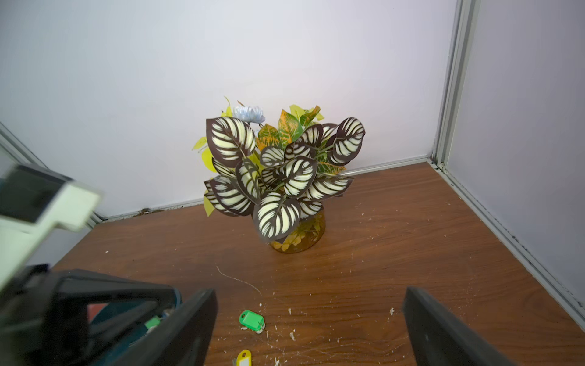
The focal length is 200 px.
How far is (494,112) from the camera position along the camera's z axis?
1.375 feet

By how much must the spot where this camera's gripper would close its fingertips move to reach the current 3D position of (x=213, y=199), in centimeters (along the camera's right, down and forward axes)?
(-10.9, -3.4, 15.4)

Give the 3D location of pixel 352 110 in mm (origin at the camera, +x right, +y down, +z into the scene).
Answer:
(133, -184, 546)

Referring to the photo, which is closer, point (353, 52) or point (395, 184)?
point (353, 52)

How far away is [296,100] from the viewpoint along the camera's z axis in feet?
1.746

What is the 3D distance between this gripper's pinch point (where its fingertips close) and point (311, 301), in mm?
303

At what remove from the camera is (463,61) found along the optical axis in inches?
18.35

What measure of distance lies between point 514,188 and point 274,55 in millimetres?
570

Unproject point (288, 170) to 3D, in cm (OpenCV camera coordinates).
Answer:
(-1.6, -1.5, 25.2)

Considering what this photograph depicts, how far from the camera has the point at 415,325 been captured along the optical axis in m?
0.086

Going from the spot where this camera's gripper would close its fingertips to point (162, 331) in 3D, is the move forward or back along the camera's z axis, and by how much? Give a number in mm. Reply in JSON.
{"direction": "back", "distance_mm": 31}

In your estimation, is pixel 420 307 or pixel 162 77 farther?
pixel 162 77

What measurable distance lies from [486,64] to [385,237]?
389 mm

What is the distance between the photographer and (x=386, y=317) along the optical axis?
0.317m

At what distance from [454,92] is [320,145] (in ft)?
1.452

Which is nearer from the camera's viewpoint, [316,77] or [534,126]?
[534,126]

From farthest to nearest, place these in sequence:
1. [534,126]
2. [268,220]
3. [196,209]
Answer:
1. [196,209]
2. [534,126]
3. [268,220]

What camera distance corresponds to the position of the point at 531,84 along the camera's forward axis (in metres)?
0.340

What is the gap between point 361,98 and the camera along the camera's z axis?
1.743ft

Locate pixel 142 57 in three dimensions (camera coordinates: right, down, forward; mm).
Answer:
(-379, -279, 482)

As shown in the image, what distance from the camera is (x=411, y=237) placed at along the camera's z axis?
418mm

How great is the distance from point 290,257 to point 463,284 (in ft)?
1.013

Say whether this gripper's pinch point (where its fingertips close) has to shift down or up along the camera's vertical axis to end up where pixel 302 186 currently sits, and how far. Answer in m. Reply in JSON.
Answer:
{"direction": "up", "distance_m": 0.049}

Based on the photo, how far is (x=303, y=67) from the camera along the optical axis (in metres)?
0.493

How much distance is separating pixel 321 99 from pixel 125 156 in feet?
1.994

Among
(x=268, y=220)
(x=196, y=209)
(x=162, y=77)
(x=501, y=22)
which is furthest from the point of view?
(x=196, y=209)

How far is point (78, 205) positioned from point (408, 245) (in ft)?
1.524
